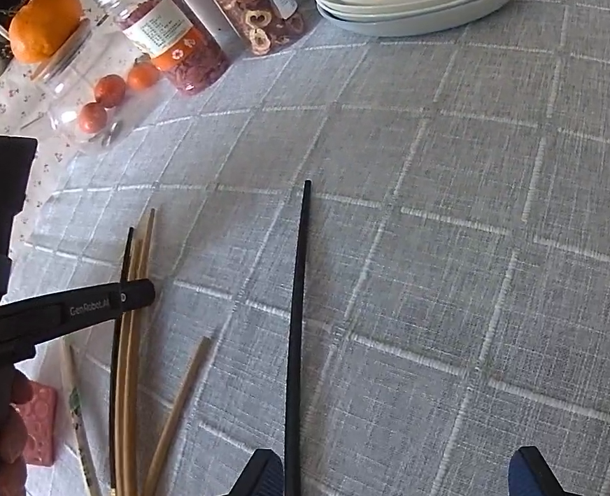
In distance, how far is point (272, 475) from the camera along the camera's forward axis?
10.5 cm

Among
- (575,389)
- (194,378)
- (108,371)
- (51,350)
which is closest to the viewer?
(575,389)

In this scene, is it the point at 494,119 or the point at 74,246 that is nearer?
the point at 494,119

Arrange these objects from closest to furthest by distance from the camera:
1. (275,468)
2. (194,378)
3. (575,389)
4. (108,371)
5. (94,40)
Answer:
(275,468) < (575,389) < (194,378) < (108,371) < (94,40)

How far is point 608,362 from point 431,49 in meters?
0.237

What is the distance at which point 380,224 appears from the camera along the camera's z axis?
226 mm

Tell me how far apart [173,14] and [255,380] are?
0.310 meters

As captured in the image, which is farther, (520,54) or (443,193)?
(520,54)

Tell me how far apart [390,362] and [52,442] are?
29.1 centimetres

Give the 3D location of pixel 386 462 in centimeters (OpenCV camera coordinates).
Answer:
(3.4, 9.3, 16.8)

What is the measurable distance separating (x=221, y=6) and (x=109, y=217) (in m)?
0.207

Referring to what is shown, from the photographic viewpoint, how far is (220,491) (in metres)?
0.200

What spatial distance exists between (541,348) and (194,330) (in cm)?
19.4

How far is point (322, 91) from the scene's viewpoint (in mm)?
303

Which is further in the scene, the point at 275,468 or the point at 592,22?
the point at 592,22

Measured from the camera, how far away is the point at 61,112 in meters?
0.395

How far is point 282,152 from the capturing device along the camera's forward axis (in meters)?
0.289

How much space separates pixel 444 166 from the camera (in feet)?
0.738

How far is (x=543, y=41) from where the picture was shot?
0.784ft

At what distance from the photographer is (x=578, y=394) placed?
143 millimetres

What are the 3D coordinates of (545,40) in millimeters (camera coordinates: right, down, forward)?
(150, -153, 239)

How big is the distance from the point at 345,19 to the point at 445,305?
9.19 inches

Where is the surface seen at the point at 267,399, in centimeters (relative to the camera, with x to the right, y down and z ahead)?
(-2.1, 7.6, 21.1)
